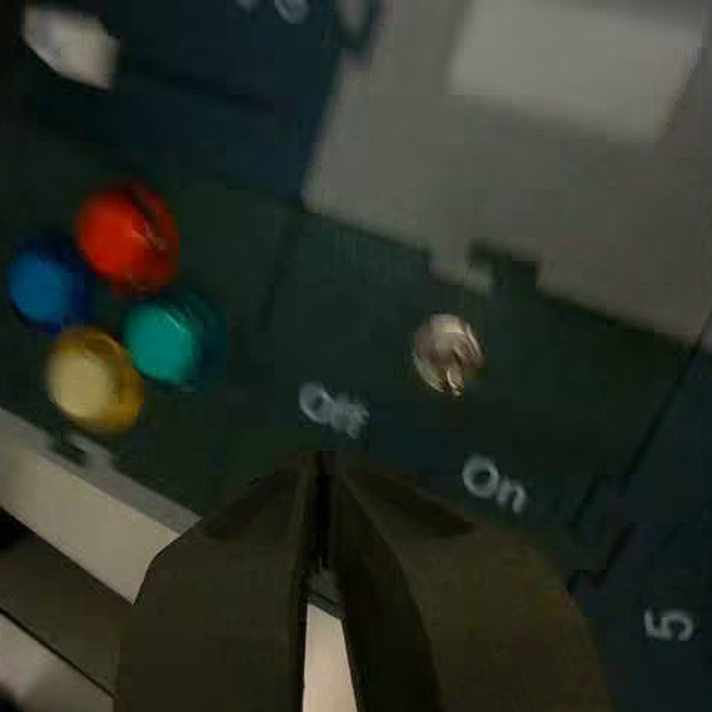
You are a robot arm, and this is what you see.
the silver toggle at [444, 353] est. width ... 1.8 centimeters.
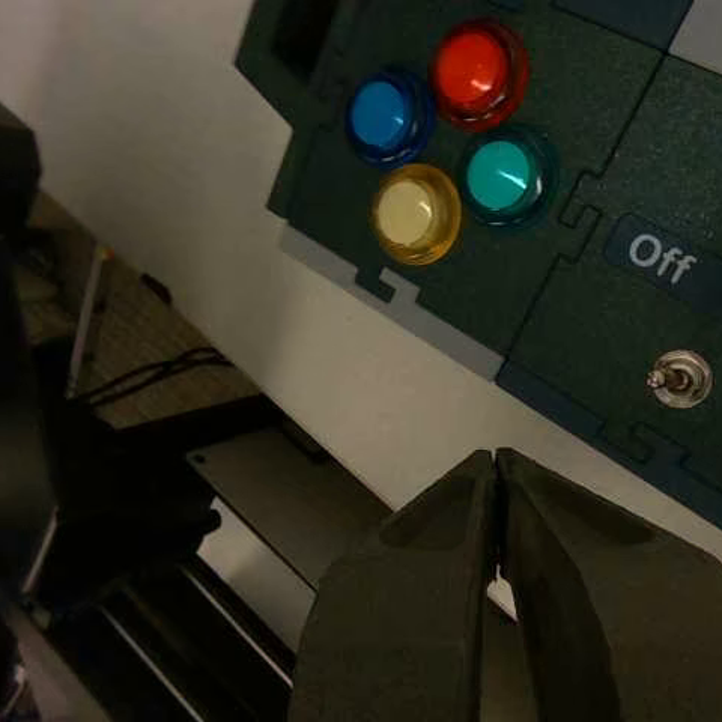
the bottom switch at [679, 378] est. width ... 1.7 centimeters.
